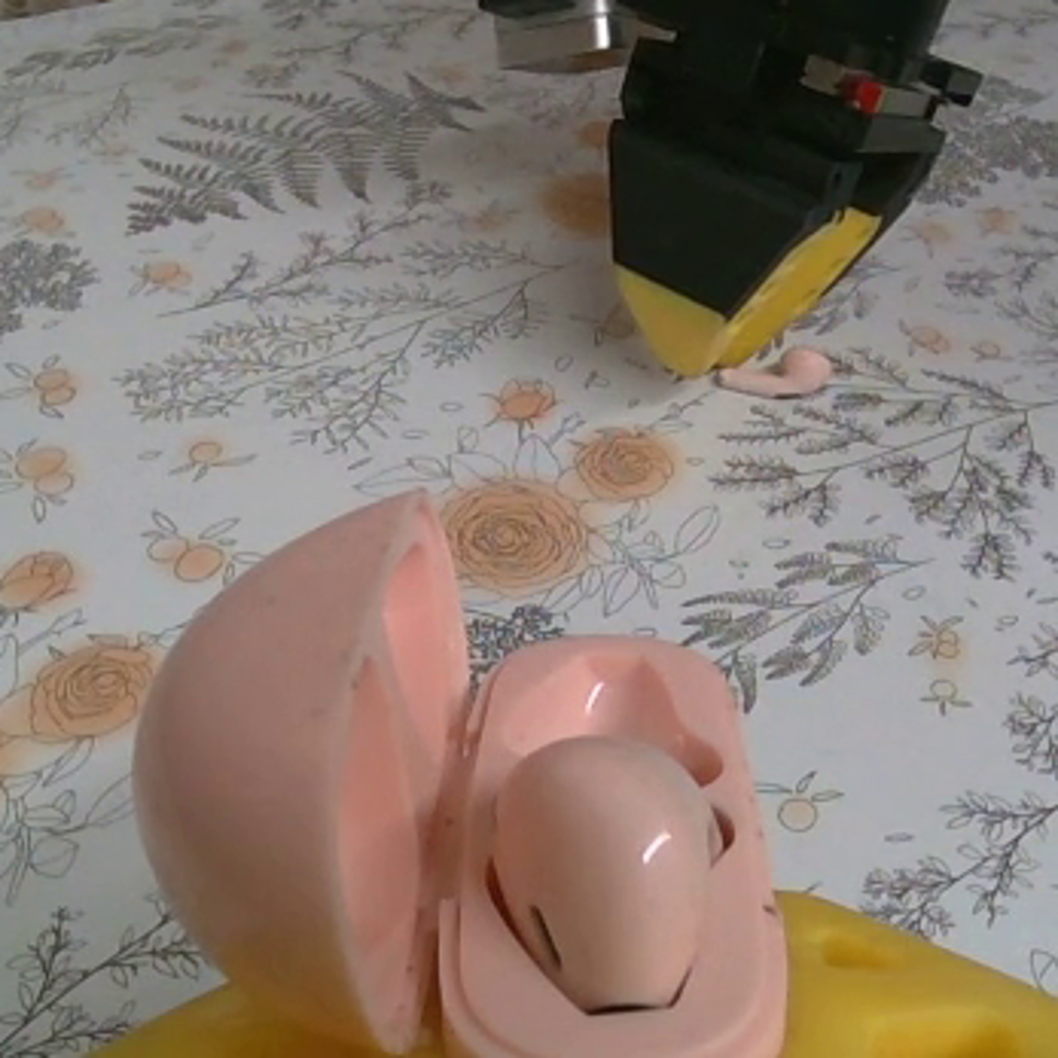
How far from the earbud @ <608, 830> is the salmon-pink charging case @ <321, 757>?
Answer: Close to 1.6 cm.
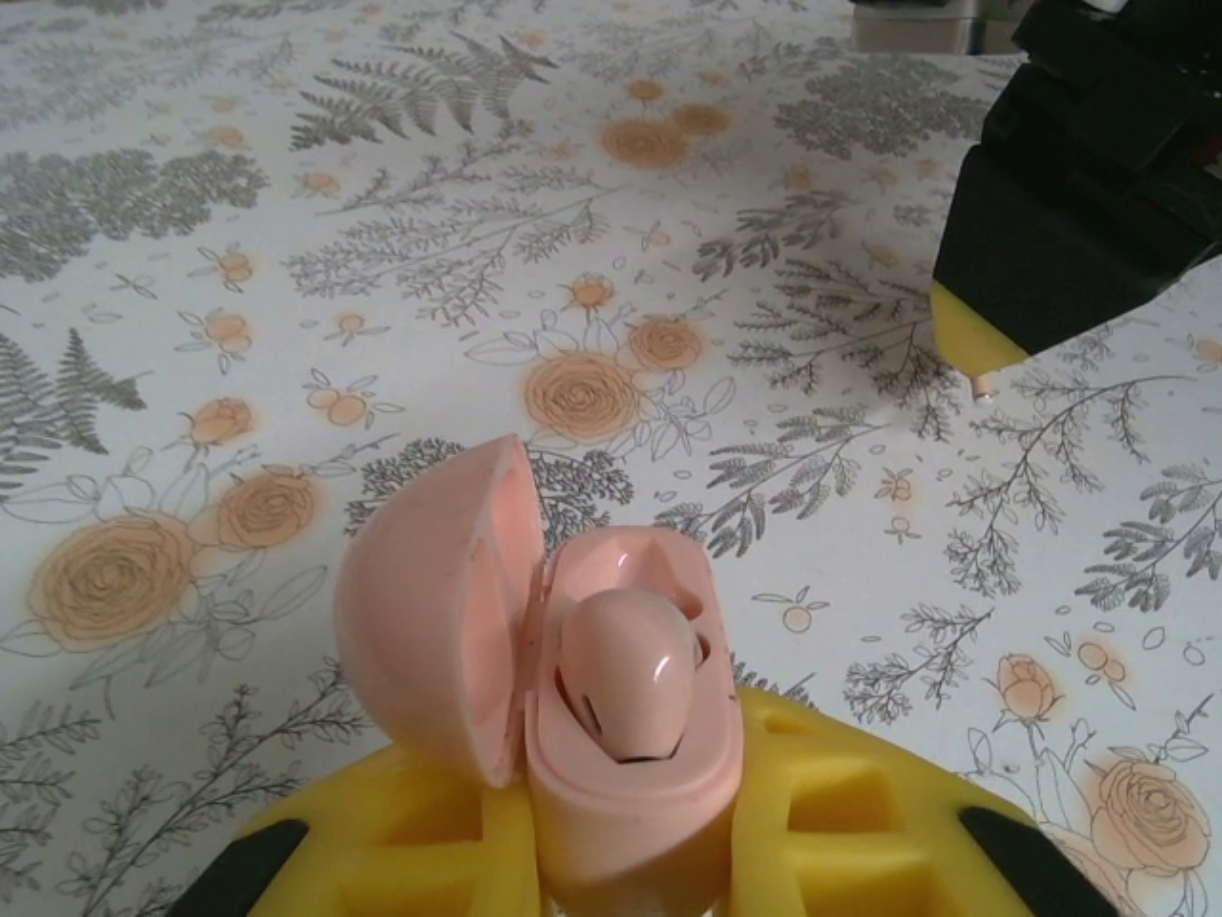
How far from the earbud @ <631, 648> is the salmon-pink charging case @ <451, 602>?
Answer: Close to 1.6 cm.
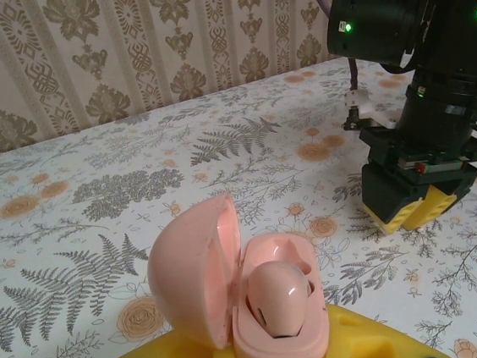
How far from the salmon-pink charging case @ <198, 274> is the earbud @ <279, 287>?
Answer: Close to 1.8 cm.
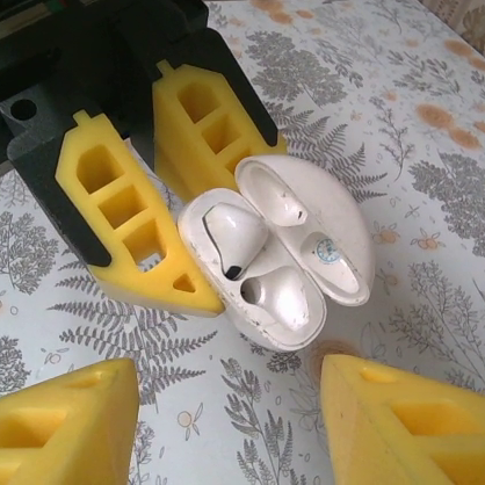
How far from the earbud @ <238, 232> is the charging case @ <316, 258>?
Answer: Close to 2.2 cm.
